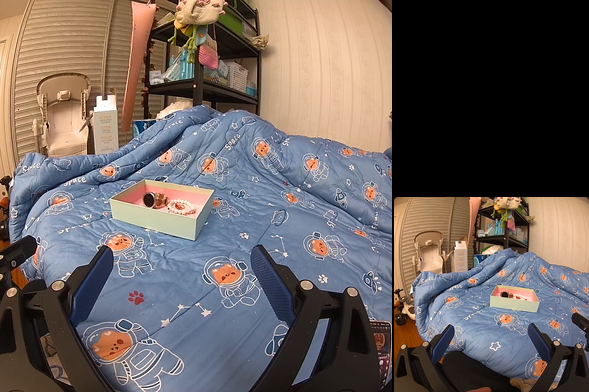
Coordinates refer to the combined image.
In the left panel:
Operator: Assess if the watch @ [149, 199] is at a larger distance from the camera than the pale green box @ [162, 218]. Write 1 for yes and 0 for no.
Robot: 1
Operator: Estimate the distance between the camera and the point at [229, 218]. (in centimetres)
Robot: 42.4
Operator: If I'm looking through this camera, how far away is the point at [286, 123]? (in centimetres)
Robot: 126.7
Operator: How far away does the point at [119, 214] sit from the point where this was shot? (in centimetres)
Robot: 37.5
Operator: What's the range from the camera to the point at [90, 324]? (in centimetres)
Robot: 15.7
